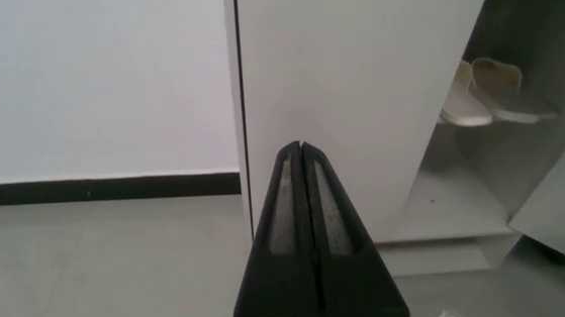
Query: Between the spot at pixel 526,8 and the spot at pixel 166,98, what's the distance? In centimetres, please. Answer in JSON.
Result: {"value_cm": 65.3}
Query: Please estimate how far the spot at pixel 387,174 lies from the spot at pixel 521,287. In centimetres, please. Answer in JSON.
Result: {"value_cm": 46.0}
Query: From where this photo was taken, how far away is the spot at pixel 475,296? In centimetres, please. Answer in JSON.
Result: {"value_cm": 65.0}
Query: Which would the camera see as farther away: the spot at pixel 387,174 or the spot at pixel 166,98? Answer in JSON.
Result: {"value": "spot at pixel 166,98"}
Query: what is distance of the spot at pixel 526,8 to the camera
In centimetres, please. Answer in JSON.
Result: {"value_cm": 56.9}
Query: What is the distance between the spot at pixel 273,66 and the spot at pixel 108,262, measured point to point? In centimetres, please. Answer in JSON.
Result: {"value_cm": 58.5}
